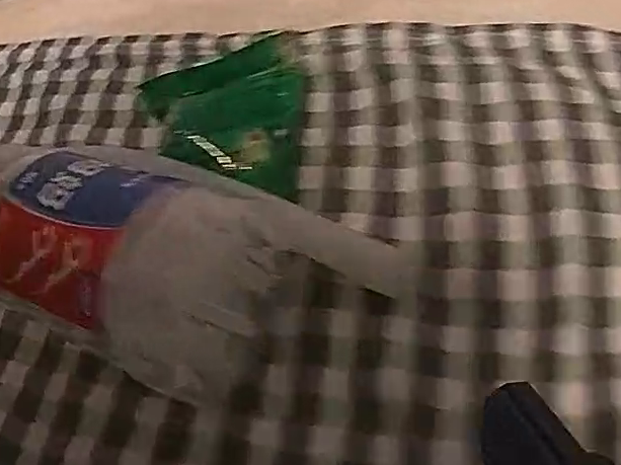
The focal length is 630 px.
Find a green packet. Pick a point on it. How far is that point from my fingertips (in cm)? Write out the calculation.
Where the fingertips would meet: pixel (228, 374), depth: about 12.9 cm
Green packet: pixel (235, 120), depth: about 22.6 cm
Ahead = object depth - fingertip depth = 22.6 - 12.9 = 9.7 cm
Right of the fingertips: about 0.3 cm
Down from the fingertips: about -6.6 cm
Distance = sqrt(ahead^2 + right^2 + down^2) = sqrt(9.7^2 + 0.3^2 + (-6.6)^2) = 11.7 cm
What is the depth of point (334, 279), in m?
0.205
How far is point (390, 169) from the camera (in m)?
0.225
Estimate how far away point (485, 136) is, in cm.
21.7
